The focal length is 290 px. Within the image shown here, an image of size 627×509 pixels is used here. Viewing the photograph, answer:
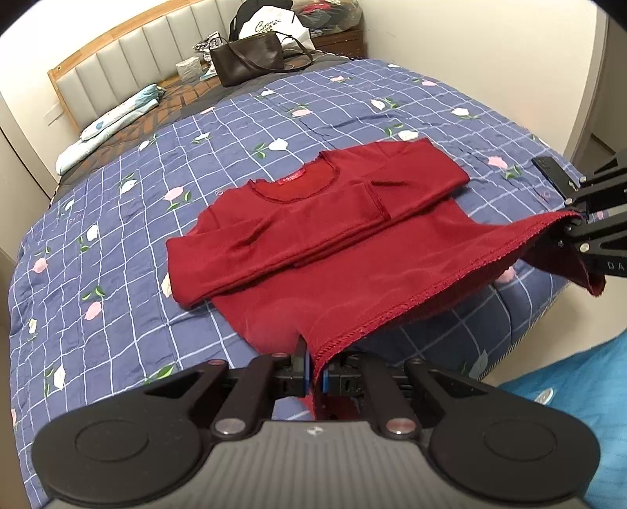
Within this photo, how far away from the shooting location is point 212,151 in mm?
631

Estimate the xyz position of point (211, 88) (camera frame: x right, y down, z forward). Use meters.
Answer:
(-0.472, -0.825, 1.060)

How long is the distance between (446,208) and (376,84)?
22.08 inches

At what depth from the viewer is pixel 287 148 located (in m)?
0.594

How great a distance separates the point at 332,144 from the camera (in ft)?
1.905

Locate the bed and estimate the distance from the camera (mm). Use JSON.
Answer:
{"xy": [117, 275], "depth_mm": 468}

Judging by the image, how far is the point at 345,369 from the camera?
0.104 metres

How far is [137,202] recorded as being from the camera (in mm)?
583

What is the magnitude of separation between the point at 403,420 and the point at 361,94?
839mm

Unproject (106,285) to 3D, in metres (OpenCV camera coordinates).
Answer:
(-0.407, 0.028, 0.458)

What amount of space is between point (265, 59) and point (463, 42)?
107.5 centimetres

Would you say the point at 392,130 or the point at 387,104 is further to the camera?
the point at 387,104

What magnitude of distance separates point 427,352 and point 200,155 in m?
0.643

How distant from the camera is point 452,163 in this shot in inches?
17.96

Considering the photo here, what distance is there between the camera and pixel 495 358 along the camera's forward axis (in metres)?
0.333

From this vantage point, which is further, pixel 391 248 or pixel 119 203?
pixel 119 203

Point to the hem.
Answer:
[431,289]

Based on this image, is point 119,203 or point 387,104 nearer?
point 119,203

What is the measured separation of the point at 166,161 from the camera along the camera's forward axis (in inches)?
25.66
